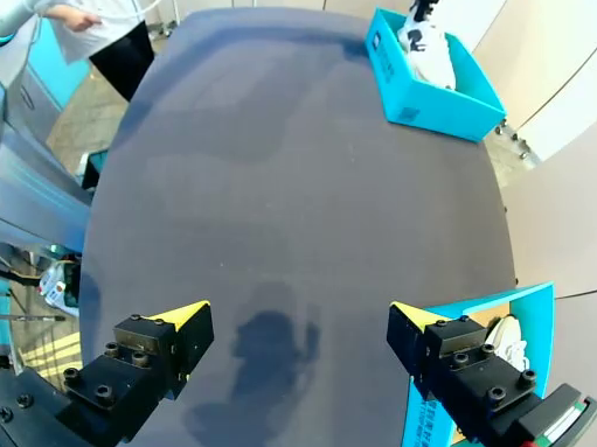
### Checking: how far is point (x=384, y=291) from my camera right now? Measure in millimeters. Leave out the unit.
397

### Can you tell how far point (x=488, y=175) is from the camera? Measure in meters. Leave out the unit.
0.504

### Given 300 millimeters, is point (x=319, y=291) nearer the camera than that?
No

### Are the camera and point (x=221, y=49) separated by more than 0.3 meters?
Yes

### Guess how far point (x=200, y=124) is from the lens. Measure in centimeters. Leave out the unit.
46.2

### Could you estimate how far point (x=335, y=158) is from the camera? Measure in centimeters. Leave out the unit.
46.3

